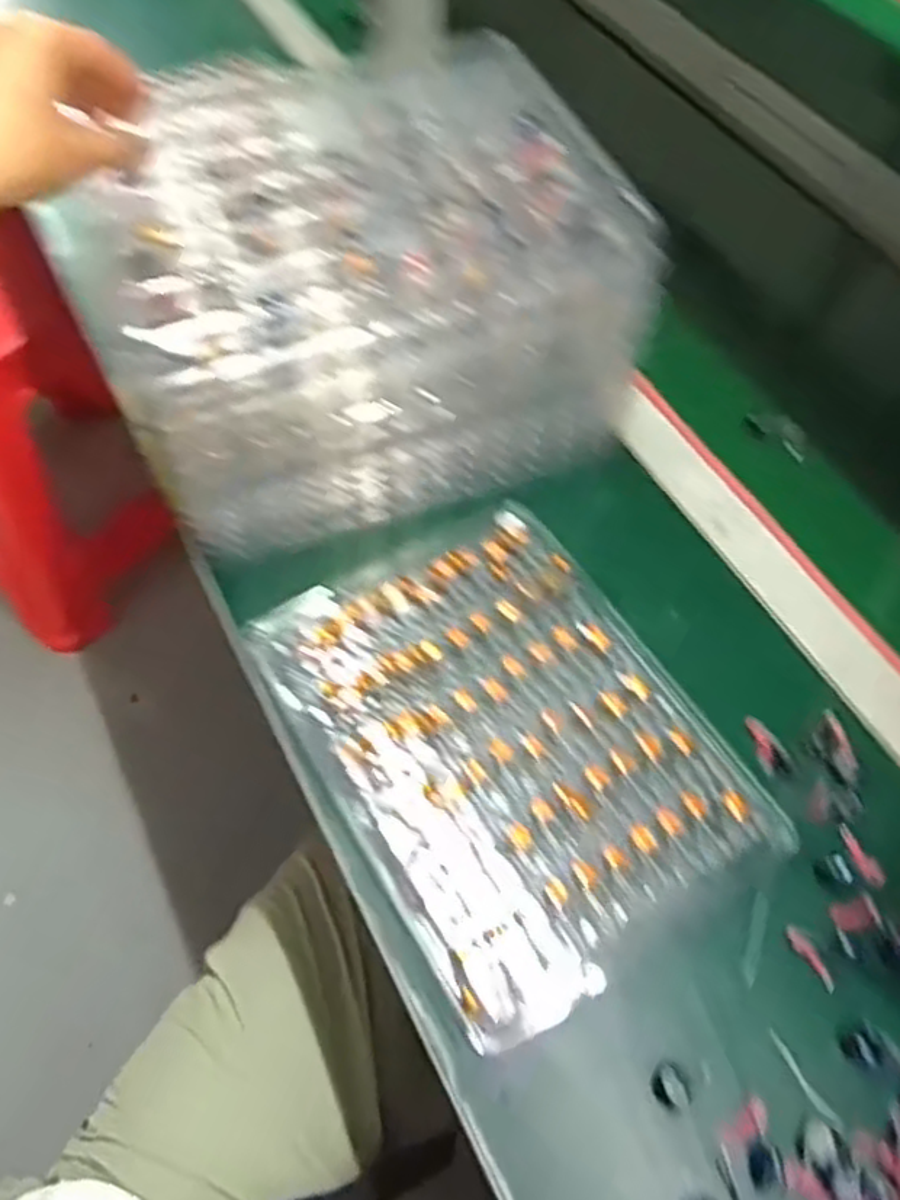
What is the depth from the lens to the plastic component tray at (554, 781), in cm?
50.4
